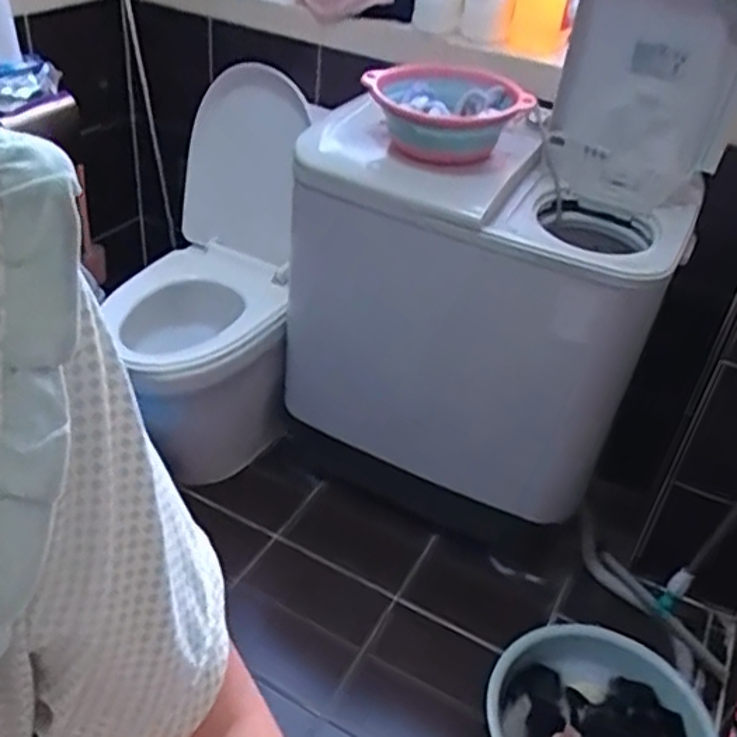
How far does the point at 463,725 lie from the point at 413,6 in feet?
4.922

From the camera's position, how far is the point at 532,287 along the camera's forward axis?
1427 millimetres

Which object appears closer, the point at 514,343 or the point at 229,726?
the point at 229,726

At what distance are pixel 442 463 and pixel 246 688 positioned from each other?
5.737ft

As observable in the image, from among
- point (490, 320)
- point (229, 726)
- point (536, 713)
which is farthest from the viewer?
point (490, 320)

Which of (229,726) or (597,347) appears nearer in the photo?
(229,726)

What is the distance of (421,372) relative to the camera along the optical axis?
189.6 cm

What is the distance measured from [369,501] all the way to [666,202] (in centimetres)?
94.8

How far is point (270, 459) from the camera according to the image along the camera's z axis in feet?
6.291

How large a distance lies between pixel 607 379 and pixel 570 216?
357 millimetres

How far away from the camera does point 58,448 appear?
211mm

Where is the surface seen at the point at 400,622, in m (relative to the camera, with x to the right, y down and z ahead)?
(0.069, 0.543, 1.675)

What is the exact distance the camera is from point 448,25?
1723 mm

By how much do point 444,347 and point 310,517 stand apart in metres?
0.538

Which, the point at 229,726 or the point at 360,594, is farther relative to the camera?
the point at 360,594

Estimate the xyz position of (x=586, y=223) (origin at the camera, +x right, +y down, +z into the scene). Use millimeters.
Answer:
(452, -300, 1624)

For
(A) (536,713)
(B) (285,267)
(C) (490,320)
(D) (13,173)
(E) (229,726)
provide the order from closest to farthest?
1. (D) (13,173)
2. (E) (229,726)
3. (A) (536,713)
4. (C) (490,320)
5. (B) (285,267)

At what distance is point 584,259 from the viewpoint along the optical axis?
1.354 m

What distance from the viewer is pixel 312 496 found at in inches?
75.83

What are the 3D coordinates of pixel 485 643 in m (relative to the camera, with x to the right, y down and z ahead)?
(0.241, 0.569, 1.620)

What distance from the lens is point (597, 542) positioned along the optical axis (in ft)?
6.006

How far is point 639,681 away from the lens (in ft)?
4.911

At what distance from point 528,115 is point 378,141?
1.117 ft
